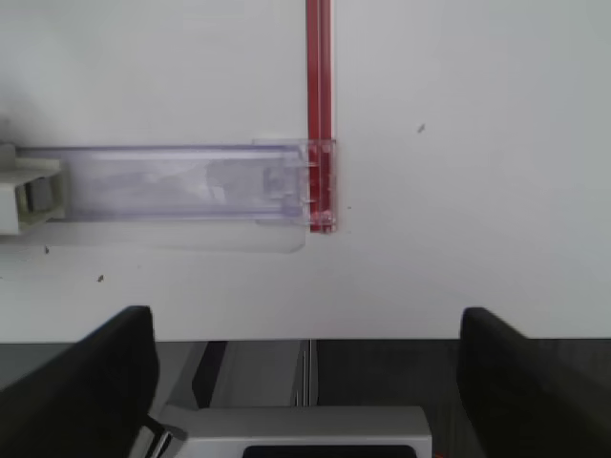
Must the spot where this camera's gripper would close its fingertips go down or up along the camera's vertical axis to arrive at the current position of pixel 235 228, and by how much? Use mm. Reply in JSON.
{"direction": "up", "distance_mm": 27}

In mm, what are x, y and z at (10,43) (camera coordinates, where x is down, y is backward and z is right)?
(-72, -197, -125)

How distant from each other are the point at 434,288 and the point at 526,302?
1.77 inches

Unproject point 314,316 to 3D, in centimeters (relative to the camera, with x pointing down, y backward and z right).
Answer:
(5.0, -22.8, 0.3)

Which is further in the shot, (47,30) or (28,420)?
(47,30)

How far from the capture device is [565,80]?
20.0 cm

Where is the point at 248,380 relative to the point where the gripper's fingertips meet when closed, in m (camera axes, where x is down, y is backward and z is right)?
(0.055, -0.128, -0.031)

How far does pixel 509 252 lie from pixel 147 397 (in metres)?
0.172

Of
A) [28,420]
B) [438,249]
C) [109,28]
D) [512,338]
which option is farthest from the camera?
[438,249]

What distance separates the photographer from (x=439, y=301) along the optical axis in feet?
0.740

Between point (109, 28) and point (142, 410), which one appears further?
point (109, 28)

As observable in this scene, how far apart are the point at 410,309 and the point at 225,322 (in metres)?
0.090

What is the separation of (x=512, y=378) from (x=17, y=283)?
0.727ft

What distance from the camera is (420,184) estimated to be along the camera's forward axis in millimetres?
211

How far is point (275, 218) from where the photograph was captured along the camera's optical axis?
215mm

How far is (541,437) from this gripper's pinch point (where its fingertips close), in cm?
5.6

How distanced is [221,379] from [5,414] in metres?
0.182

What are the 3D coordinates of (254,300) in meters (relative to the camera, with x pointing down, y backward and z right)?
(0.041, -0.225, -0.026)

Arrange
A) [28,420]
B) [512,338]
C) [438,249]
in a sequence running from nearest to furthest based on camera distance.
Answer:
[28,420] → [512,338] → [438,249]

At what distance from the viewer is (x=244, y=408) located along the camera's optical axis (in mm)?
238

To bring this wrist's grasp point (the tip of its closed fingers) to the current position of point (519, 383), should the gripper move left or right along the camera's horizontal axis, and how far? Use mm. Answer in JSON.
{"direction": "right", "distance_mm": 40}

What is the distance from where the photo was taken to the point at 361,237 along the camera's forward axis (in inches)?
8.55

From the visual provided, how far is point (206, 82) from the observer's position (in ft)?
0.657

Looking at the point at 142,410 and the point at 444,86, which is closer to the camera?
the point at 142,410

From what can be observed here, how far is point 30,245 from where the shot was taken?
8.62 inches

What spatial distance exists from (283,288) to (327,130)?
0.256 ft

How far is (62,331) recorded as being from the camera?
23.0 centimetres
